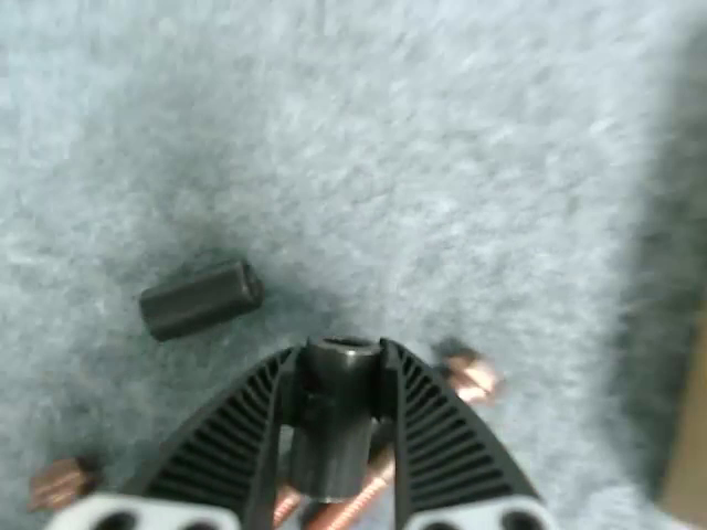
Relative to the camera, is point (540, 451) nearer than the black sleeve at pixel (333, 424)? Reply YES or NO.
NO

What's the z-distance of point (143, 146) from the camera, in millimeters? Leave out the unit.
181

Compare the depth of point (464, 348) and point (248, 74). Which is farther?
point (248, 74)

the camera and point (179, 126) less than 70 mm apart? Reply YES or NO.
NO

what is distance of point (22, 101) to the camera
I need it in millimeters. Leave out the unit.
189

